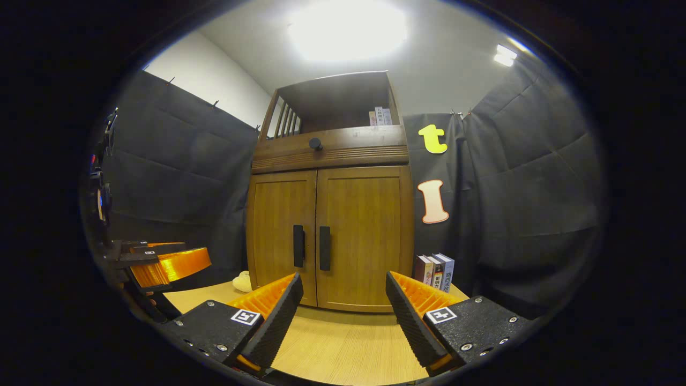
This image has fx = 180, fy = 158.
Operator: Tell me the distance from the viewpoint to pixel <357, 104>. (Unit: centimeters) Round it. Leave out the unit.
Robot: 81
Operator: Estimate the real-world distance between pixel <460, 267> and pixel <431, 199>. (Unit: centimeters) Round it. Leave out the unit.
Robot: 53
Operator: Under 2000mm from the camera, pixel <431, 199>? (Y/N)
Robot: Y
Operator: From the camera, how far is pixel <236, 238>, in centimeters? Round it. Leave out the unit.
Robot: 112
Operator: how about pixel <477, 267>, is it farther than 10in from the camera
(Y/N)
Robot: Y
